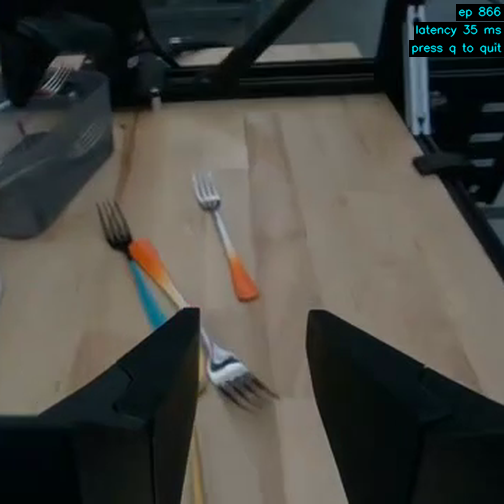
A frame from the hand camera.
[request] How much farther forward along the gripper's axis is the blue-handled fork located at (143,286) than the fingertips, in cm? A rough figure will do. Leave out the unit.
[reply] 25
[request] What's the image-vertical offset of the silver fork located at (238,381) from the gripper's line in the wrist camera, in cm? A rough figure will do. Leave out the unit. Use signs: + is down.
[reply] +13
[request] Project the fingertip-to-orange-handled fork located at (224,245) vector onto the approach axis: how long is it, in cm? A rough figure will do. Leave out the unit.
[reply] 29
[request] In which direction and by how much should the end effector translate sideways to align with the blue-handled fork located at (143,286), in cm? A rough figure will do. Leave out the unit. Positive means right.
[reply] -7
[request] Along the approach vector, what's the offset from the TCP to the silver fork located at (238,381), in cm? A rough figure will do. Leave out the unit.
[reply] 17
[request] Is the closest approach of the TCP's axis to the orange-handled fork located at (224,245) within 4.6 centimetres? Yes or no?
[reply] No.
